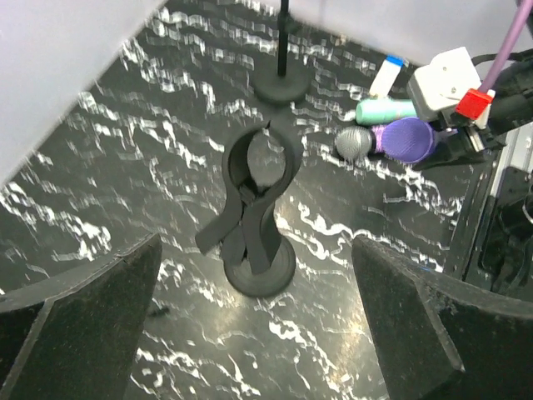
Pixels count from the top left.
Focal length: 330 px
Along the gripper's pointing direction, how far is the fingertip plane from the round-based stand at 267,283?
Around 14.0 cm.

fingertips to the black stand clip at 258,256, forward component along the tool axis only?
Around 2.5 cm.

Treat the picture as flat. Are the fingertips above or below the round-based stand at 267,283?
Above.

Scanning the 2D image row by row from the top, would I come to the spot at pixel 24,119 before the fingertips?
Yes.

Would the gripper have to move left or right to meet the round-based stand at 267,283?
Right.

